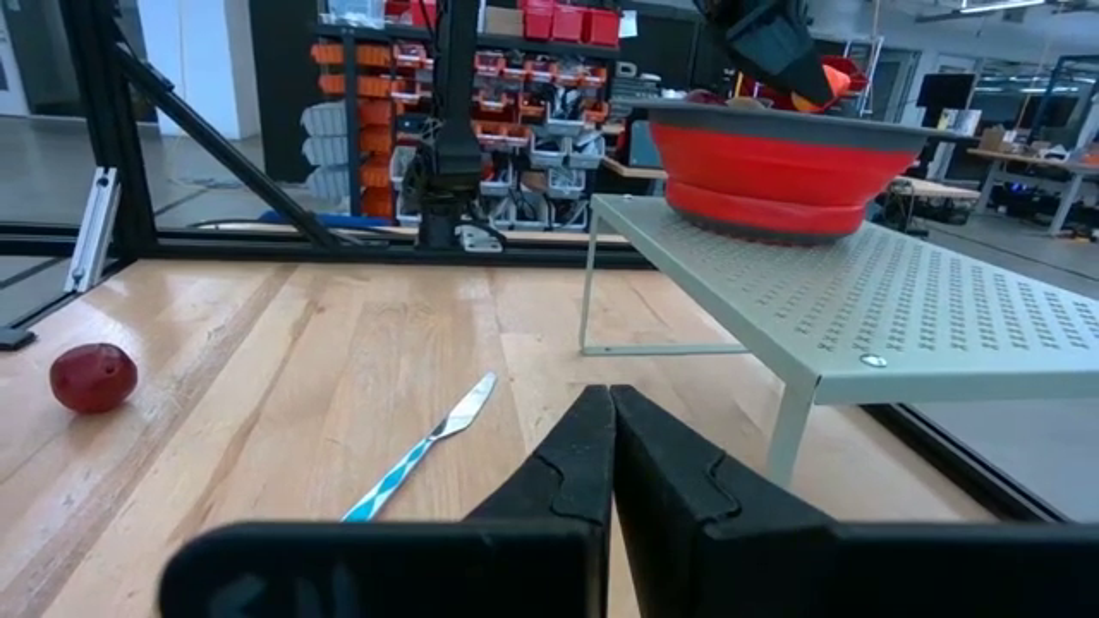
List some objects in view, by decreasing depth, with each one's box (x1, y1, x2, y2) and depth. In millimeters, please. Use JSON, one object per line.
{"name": "black monitor", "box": [917, 74, 977, 110], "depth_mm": 4938}
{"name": "grey storage bin", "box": [306, 165, 349, 201], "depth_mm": 2831}
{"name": "grey storage bin", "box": [302, 136, 349, 167], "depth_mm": 2766}
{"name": "orange storage bin", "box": [361, 127, 393, 153], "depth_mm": 2731}
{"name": "grey storage bin", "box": [301, 101, 347, 136], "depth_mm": 2709}
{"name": "orange storage bin", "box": [359, 100, 392, 127], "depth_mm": 2661}
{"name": "grey storage bin", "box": [546, 168, 586, 199], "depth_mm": 2450}
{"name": "grey storage bin", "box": [529, 132, 568, 168], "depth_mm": 2394}
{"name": "grey storage bin", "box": [567, 134, 606, 170], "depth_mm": 2392}
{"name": "red storage bin", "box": [582, 9, 620, 46], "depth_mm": 2267}
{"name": "blue and white knife", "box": [343, 371, 496, 522], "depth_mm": 415}
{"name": "red apple", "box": [50, 343, 137, 414], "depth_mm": 367}

